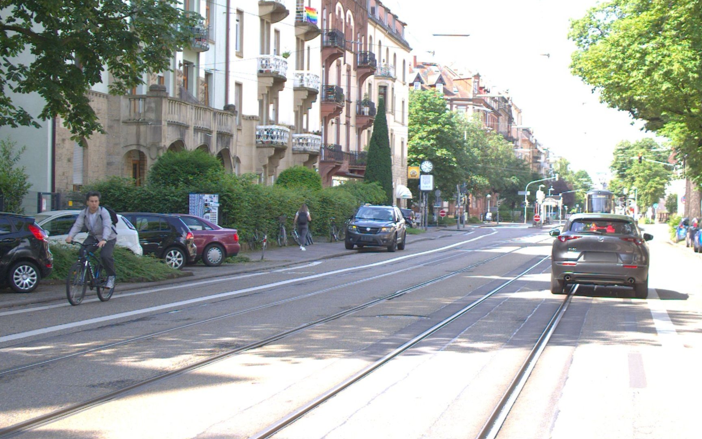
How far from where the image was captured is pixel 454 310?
2105 centimetres

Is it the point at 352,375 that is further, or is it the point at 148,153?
the point at 148,153

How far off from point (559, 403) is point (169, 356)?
4.52 meters

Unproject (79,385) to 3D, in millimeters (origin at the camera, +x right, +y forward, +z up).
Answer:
(-2256, 11553, -1370)

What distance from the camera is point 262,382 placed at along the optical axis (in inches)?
470

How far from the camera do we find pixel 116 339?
51.4 feet

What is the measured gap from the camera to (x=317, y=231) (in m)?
48.2

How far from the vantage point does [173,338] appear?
15777 millimetres

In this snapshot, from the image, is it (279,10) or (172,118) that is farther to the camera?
(279,10)

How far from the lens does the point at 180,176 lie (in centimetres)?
4548

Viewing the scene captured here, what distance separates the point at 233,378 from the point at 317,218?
36.1m

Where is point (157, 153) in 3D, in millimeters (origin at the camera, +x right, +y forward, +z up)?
(-6904, 49681, 2363)

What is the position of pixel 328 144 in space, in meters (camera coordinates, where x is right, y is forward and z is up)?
(-1.24, 77.98, 4.15)

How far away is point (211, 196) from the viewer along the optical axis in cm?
4373

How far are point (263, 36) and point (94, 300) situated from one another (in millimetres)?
46982

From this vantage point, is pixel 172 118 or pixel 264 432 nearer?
pixel 264 432

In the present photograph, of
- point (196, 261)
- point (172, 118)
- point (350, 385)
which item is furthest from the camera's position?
point (172, 118)

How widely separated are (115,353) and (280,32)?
5822cm

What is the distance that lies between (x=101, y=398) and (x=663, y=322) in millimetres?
10878

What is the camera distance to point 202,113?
52.7m

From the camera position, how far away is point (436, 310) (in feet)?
68.7

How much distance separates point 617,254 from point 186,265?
1291 centimetres

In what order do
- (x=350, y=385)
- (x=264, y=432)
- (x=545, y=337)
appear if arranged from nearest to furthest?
1. (x=264, y=432)
2. (x=350, y=385)
3. (x=545, y=337)
